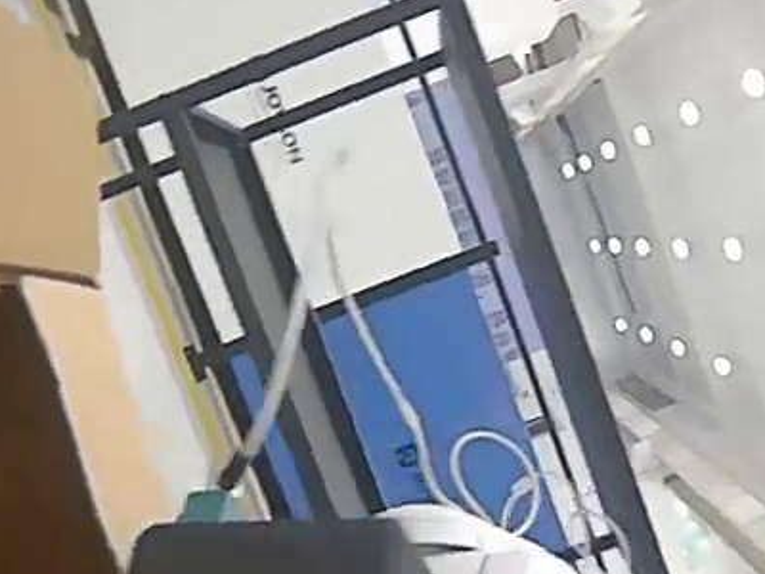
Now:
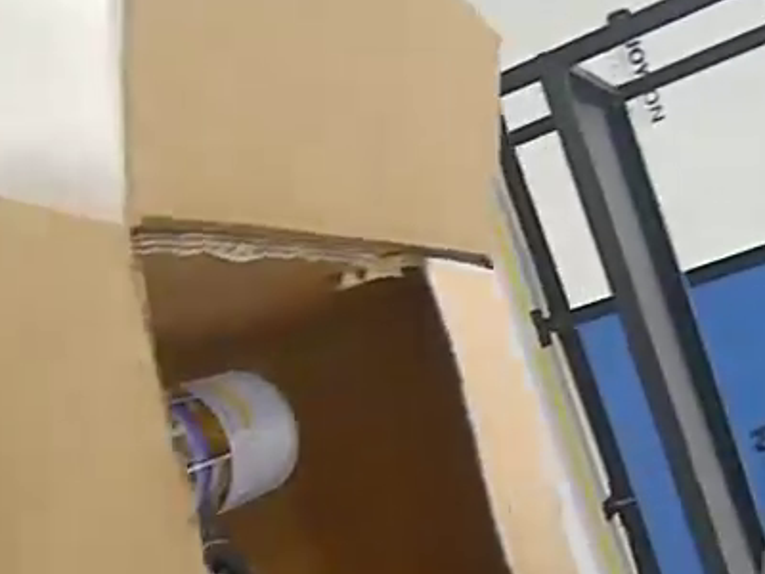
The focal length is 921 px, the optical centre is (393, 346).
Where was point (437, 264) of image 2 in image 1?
[32, 282]
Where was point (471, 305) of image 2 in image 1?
[71, 320]
